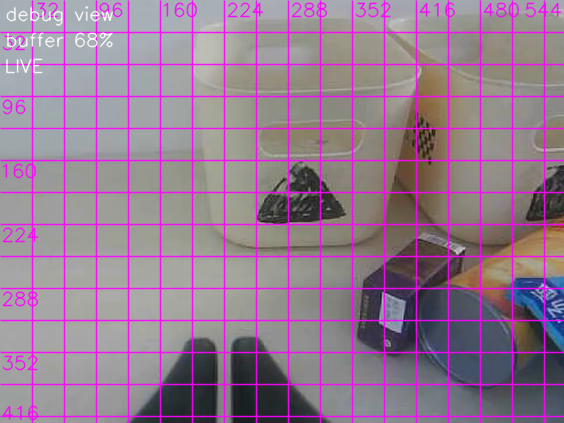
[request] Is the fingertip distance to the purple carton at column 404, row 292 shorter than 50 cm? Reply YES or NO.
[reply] YES
